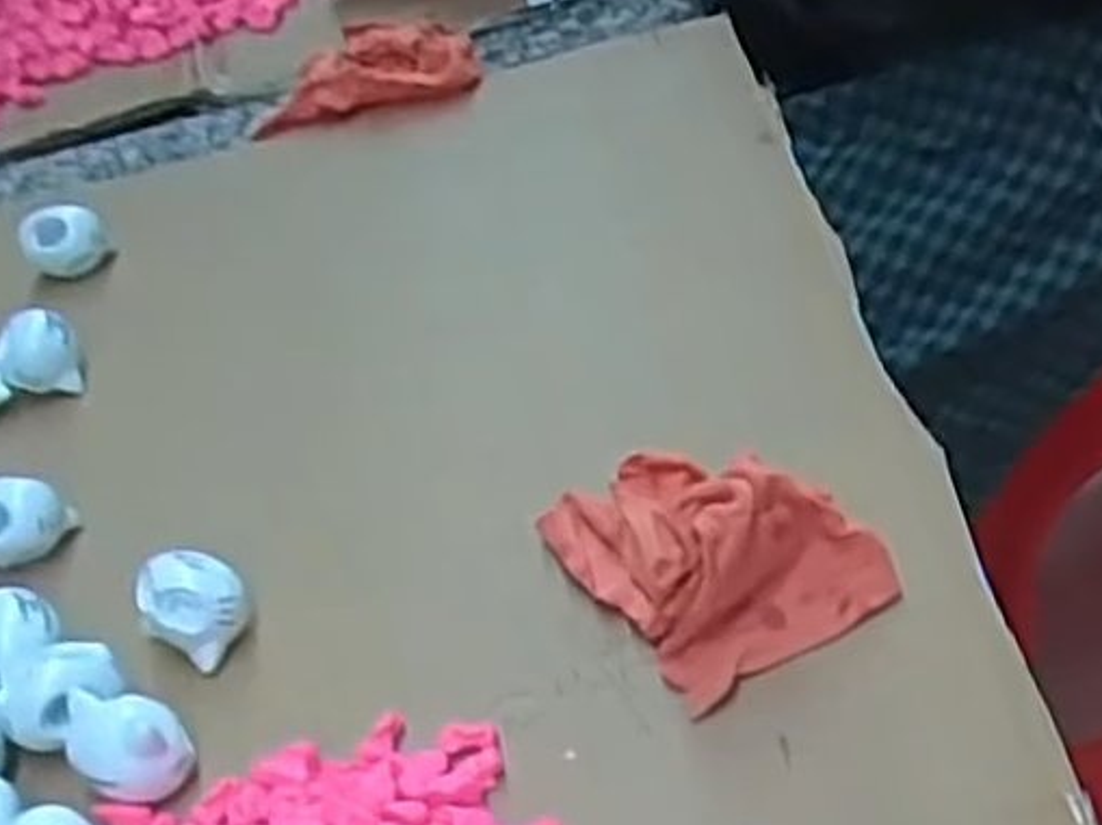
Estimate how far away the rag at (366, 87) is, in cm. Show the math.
Edges: (258, 123), (481, 75)
True size ≈ 7.9 cm
Apparent size = sqrt((481 - 258)^2 + (123 - 75)^2) = 228 px
Focal length ≈ 1520 px
Depth = focal length * true size / apparent size = 1520 * 7.9 / 228 = 52.7 cm
